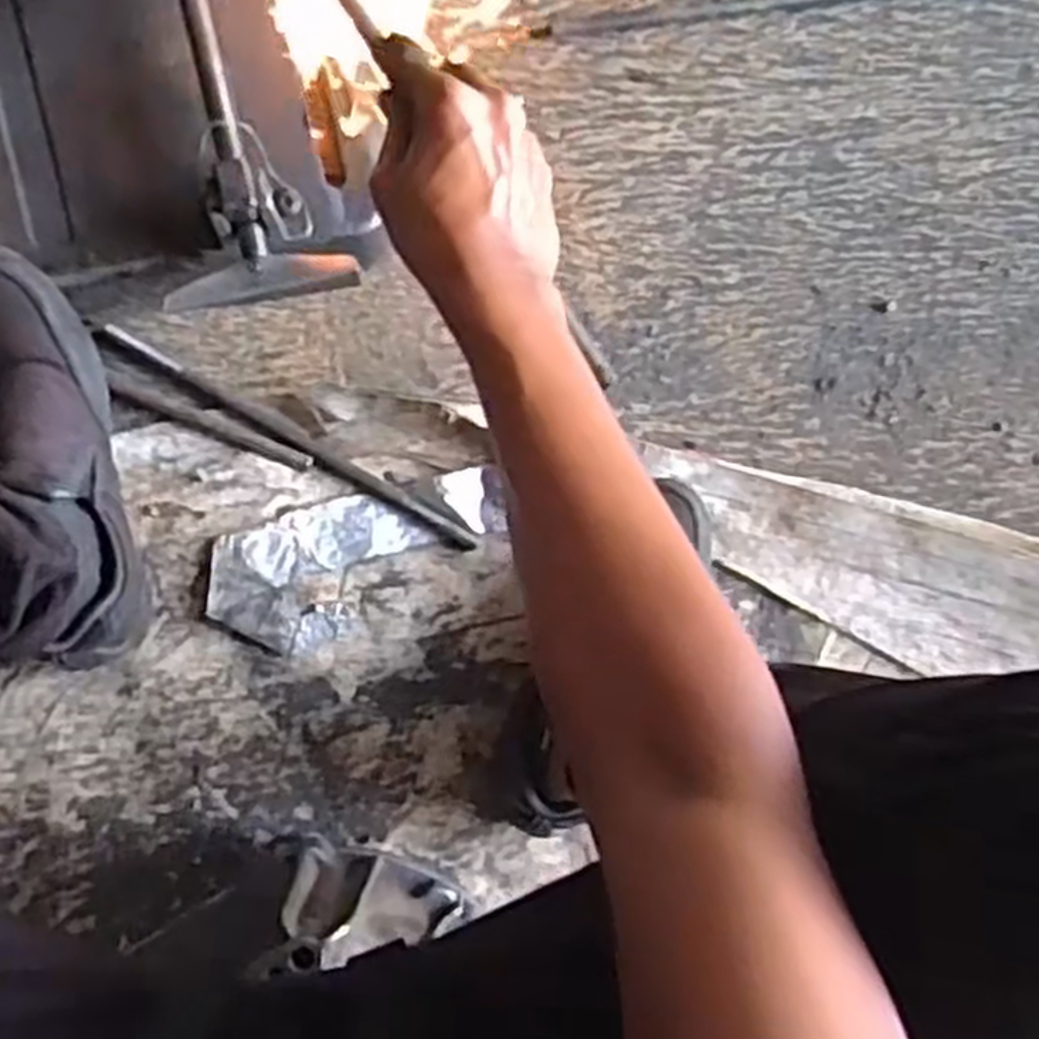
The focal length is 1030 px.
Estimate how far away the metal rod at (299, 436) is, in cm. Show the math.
Opposite edges: (98, 325), (479, 544)
Actual size ≈ 31.5 cm
Apparent size = √((479 − 98)² + (544 − 325)²) = 439 px
Distance from the camera = focal length × actual size ÷ apparent size = 1030 × 31.5 ÷ 439 = 73.9 cm
